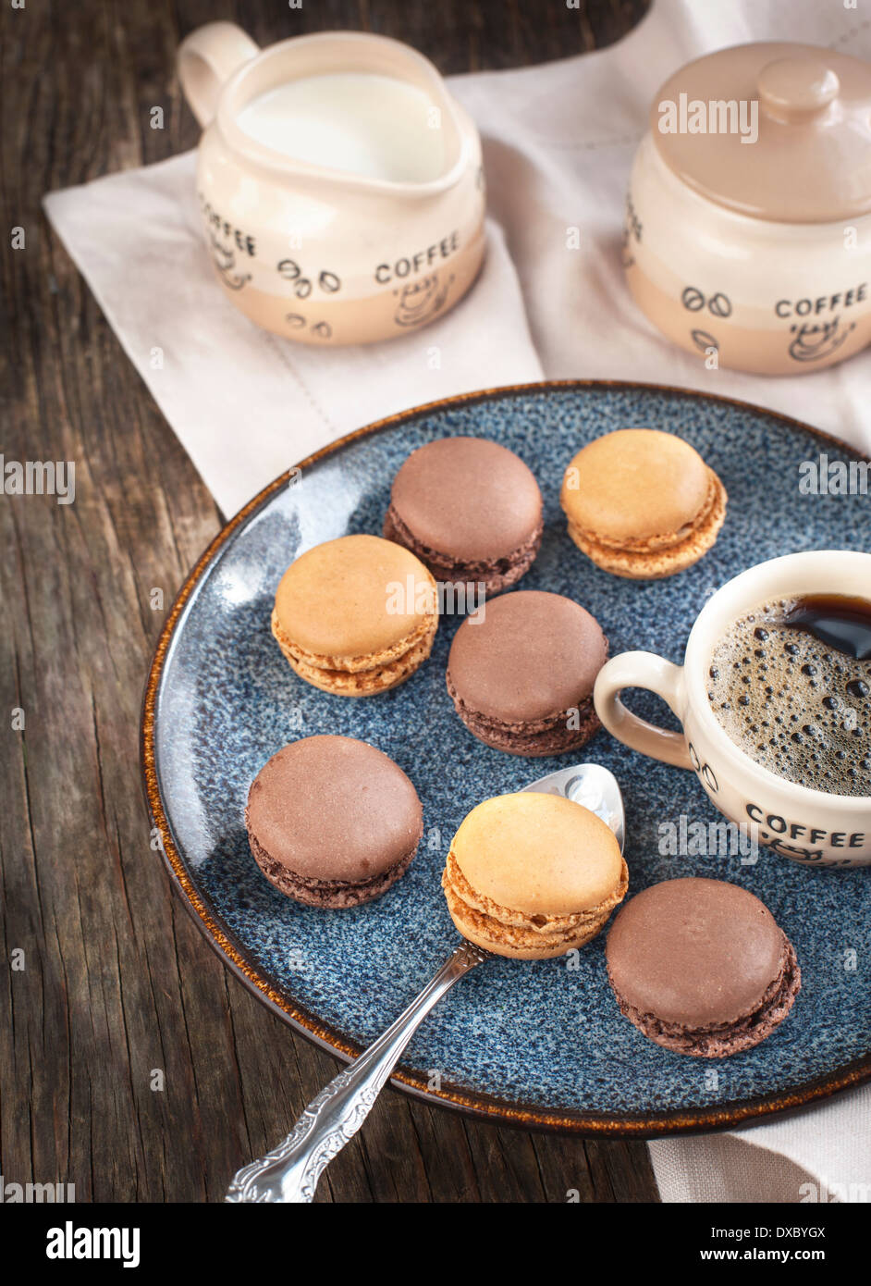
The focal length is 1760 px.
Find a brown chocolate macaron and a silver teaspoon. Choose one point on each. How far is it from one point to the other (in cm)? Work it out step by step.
Brown chocolate macaron: at (700, 966), depth: about 42.0 cm
Silver teaspoon: at (383, 1057), depth: about 42.1 cm
Gap across the image: about 7.9 cm
Depth gap = 42.1 - 42.0 = 0.1 cm
Distance = sqrt(gap across the image^2 + depth gap^2) = sqrt(7.9^2 + 0.1^2) = 7.9 cm
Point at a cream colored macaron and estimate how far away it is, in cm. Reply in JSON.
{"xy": [532, 874], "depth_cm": 42.9}
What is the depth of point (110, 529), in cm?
59.1
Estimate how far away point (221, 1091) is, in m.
0.487
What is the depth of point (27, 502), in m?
0.599
